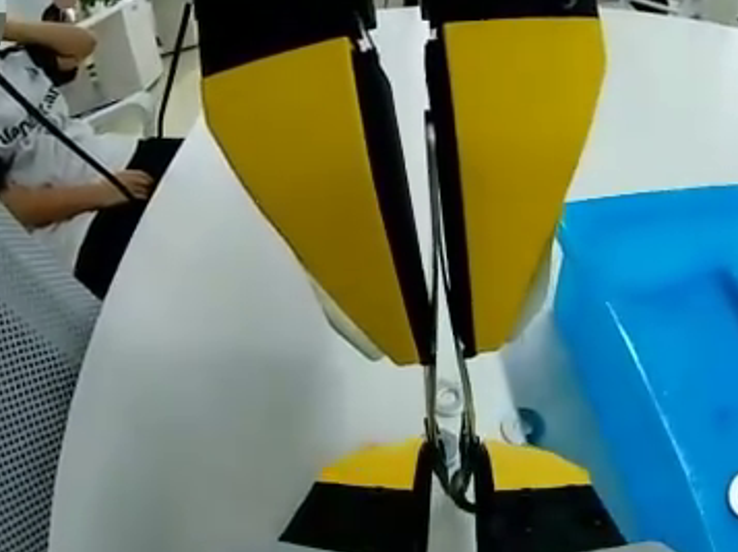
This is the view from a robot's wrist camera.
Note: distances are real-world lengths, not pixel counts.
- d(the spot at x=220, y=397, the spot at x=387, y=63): 37.3 cm
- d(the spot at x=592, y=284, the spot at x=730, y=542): 11.3 cm
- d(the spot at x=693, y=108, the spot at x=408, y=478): 41.0 cm
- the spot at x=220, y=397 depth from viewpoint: 17.6 cm
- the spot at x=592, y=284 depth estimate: 12.6 cm
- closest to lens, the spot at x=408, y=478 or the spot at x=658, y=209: The spot at x=408, y=478
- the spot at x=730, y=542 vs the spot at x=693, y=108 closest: The spot at x=730, y=542
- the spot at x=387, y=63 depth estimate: 41.8 cm
